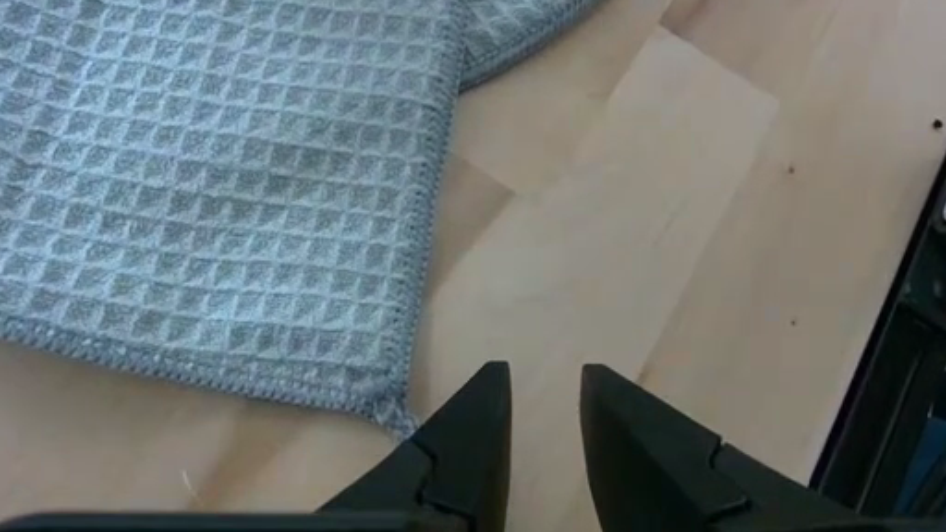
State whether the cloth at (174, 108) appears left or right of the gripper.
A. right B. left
B. left
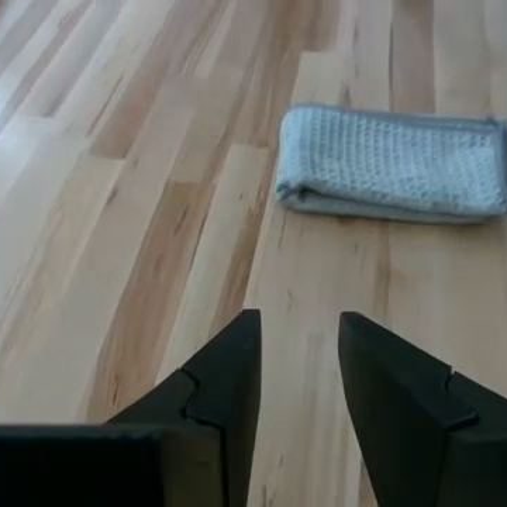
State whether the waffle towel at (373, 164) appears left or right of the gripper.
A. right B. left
A. right
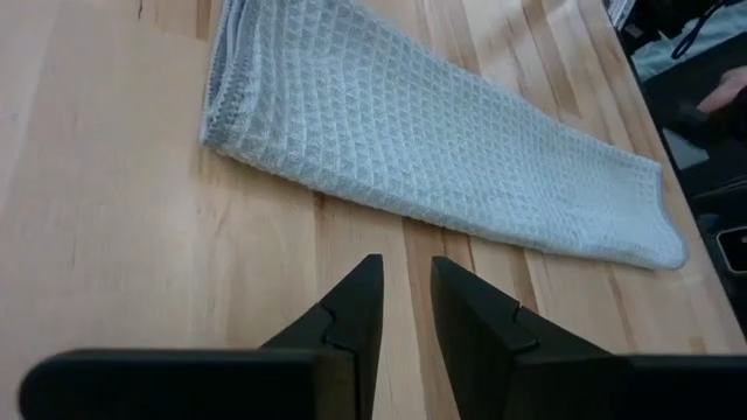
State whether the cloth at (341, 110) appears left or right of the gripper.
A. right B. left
B. left
